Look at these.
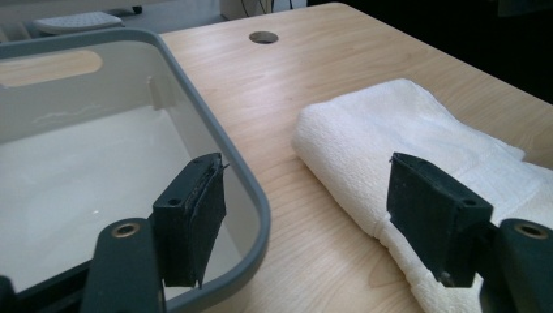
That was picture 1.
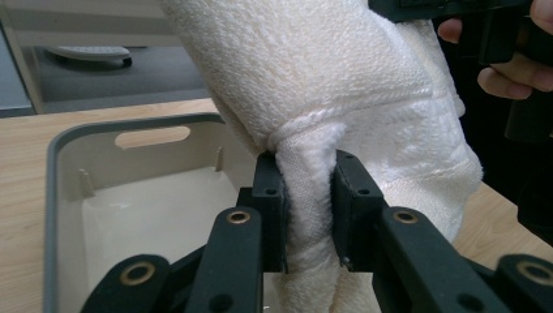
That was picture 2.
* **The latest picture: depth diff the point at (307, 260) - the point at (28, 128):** -300 mm.
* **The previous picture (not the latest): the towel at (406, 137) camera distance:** 248 mm.
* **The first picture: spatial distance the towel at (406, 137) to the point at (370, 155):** 54 mm.
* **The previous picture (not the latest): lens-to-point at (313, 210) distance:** 245 mm.
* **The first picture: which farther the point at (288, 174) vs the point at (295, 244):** The point at (288, 174).
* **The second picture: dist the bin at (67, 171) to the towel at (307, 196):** 287 mm.
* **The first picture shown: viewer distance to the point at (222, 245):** 215 mm.
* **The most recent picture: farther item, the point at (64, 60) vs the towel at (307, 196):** The point at (64, 60).
